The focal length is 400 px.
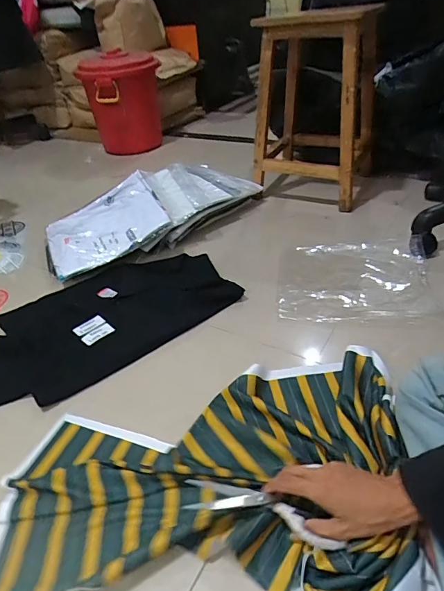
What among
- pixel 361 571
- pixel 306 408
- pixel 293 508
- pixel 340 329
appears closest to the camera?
pixel 361 571

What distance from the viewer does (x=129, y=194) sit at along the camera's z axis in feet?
3.64

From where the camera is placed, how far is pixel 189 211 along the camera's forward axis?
105.6 cm

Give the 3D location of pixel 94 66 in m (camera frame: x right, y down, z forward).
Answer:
(-0.534, -0.954, 1.655)

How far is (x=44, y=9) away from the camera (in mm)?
2036

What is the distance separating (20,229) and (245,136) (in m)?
1.05

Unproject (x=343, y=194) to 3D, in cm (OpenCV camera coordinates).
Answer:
(36.6, -30.6, 120.5)

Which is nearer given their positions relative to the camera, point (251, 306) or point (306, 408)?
point (306, 408)

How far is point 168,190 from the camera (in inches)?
44.60

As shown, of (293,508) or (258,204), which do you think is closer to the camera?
(293,508)

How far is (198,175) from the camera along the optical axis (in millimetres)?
1231

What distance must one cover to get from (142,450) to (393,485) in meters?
0.36

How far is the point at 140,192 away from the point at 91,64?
0.97m

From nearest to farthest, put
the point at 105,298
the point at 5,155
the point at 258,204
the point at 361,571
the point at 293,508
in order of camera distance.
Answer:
the point at 361,571
the point at 293,508
the point at 105,298
the point at 258,204
the point at 5,155

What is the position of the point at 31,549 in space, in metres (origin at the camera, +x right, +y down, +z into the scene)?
(-0.247, 0.328, 0.518)

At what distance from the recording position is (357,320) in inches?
31.86

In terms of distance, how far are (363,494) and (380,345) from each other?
35.8cm

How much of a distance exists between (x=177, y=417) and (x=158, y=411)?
39 millimetres

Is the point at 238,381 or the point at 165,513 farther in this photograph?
the point at 238,381

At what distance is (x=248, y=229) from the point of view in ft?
3.92

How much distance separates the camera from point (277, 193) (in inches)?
52.65

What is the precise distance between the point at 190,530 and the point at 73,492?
17.7cm

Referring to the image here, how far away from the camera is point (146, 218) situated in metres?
1.03
